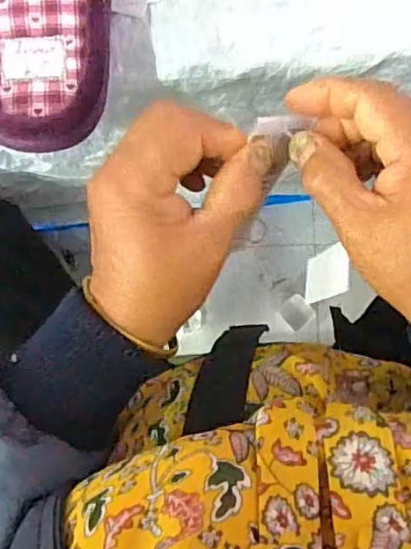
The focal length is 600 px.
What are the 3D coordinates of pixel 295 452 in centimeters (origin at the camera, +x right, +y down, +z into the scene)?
(3.8, 7.5, 25.1)

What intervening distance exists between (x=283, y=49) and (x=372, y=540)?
0.269 meters

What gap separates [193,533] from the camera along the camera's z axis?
0.681ft

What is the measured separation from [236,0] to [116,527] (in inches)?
11.48

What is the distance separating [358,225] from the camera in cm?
27.8

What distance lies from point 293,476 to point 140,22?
0.269 m

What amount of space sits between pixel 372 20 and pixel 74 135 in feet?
0.603

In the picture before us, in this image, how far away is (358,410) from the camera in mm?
271

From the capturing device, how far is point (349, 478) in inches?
9.34

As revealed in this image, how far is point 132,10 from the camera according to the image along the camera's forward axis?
0.358 metres

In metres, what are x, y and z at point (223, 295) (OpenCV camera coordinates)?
(0.026, 0.032, 0.874)

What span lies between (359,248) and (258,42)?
15.0 cm

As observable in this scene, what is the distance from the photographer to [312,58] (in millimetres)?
355

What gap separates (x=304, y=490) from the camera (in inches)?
9.31

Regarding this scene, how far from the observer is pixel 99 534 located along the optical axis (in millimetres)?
222

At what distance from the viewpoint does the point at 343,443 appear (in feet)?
0.831

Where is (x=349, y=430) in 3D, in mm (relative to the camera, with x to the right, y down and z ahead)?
(63, 68, 258)
